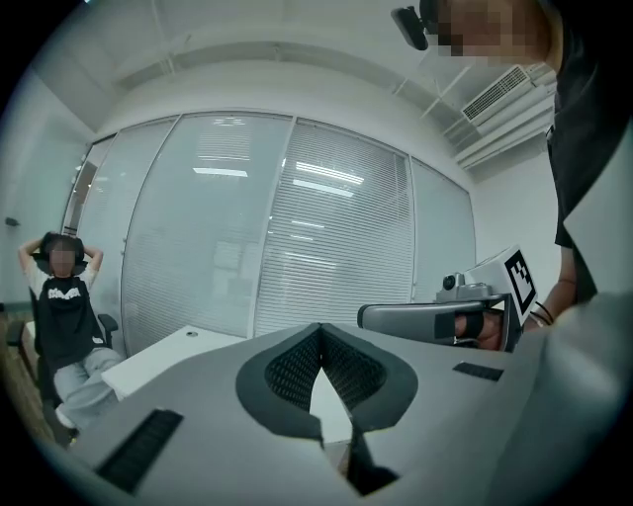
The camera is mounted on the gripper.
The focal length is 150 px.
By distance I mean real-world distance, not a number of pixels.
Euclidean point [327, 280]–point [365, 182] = 751 millimetres
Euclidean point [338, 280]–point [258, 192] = 731 millimetres
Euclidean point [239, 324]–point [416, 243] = 1327 millimetres
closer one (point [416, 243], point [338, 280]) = Point [338, 280]
